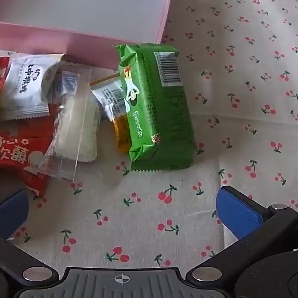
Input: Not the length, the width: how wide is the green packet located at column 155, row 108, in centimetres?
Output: About 5.3cm.
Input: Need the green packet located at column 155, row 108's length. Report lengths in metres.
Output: About 0.108m.
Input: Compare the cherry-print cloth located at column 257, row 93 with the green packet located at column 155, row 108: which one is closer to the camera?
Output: The green packet.
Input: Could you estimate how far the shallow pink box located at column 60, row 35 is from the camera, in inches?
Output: About 11.0in.
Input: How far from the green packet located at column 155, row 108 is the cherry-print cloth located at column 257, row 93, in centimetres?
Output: About 14.7cm.
